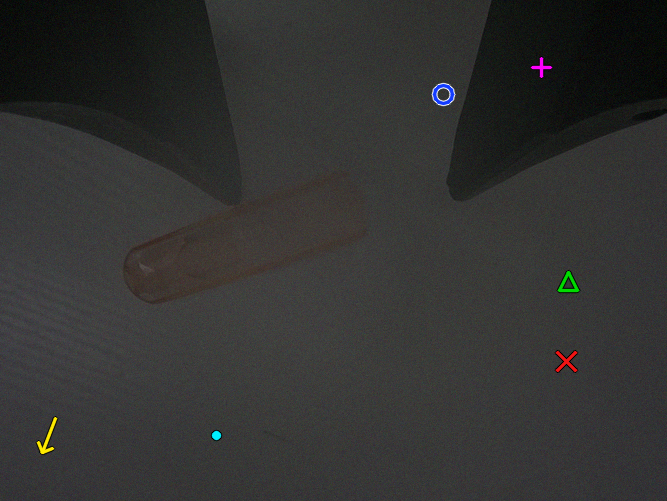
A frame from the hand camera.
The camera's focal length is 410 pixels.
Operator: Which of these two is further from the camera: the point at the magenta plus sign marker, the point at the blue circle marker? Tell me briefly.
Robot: The point at the blue circle marker, by depth.
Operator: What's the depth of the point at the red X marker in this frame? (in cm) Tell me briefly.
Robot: 17.9cm from the camera.
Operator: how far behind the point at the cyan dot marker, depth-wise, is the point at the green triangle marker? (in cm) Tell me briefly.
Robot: Approximately 4.6cm.
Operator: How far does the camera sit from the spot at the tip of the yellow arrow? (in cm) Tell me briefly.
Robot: I'd estimate 12.6cm.
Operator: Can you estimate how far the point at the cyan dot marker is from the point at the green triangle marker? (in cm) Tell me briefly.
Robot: I'd say 16.1cm.
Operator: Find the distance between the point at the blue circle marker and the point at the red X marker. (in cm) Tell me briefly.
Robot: It's about 12.8cm.
